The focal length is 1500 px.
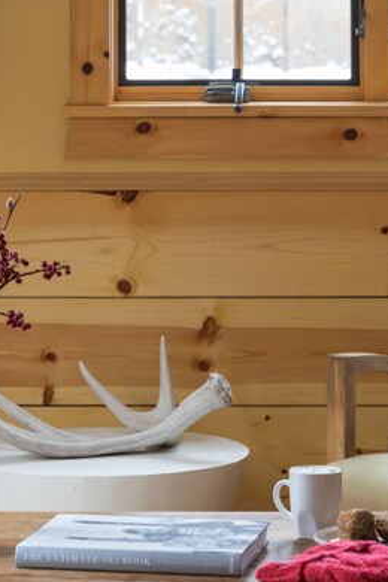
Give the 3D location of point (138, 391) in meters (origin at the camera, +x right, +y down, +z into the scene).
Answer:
(-0.14, 0.25, 3.69)

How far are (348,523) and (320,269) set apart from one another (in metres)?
1.67

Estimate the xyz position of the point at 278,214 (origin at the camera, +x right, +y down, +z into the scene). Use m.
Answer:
(0.21, -0.19, 3.65)

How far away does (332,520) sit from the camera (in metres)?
2.11

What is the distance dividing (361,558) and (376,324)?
6.06ft

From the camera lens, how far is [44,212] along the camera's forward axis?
12.1 ft

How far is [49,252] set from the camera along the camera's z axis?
3.68 meters

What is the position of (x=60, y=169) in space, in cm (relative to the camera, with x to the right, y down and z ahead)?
(-33, -30, 367)

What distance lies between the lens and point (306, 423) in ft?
12.1

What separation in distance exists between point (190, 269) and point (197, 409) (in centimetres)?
55

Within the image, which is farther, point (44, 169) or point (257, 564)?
point (44, 169)

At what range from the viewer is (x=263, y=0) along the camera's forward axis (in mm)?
3719

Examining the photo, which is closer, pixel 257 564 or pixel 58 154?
pixel 257 564

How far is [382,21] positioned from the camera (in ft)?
12.0

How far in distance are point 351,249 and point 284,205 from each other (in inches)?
7.8

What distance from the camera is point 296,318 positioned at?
3.67 meters

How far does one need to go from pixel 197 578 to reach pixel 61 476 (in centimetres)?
115

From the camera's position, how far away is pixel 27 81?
366 centimetres

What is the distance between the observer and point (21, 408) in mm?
3633

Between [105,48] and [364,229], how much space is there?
771mm
